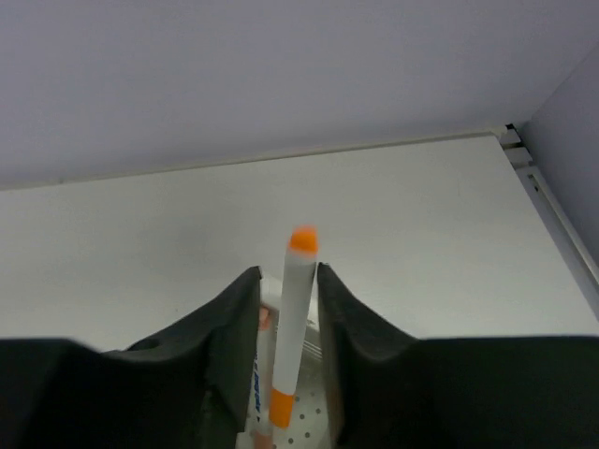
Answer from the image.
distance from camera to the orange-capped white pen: 17 cm
